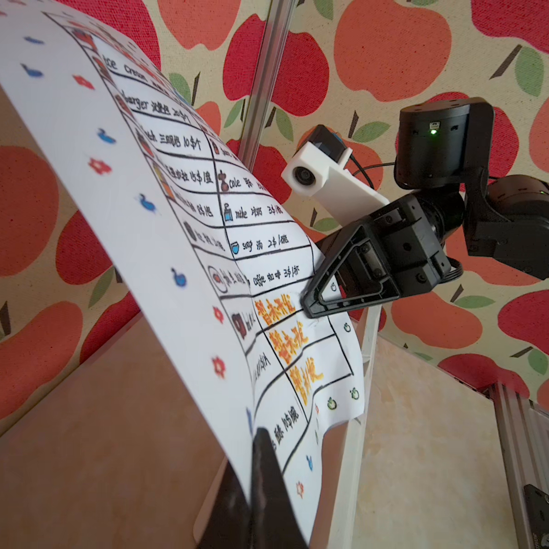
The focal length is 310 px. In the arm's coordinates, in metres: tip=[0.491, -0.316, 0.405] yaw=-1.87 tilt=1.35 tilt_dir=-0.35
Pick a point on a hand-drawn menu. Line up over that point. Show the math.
Hand-drawn menu: at (250, 378)
Where the gripper would land: (252, 442)
Gap right in the image ≈ -0.004 m
Gap up in the image ≈ 0.011 m
Image right, in the arm's axes = (cos(yaw), sin(yaw)) = (cos(-1.87), sin(-1.87)) = (-0.295, -0.956)
Image up, in the arm's axes = (-sin(yaw), cos(yaw)) = (0.956, -0.295)
Move = gap right × image right + gap up × image up = -0.004 × (-0.295, -0.956) + 0.011 × (0.956, -0.295) = (0.012, 0.001) m
Goal = tip + move = (0.491, -0.316) + (0.012, 0.001) = (0.503, -0.315) m
Distance to move = √(0.012² + 0.001²) = 0.012 m
Lined up already (within 0.02 m)? 0.012 < 0.02, so yes
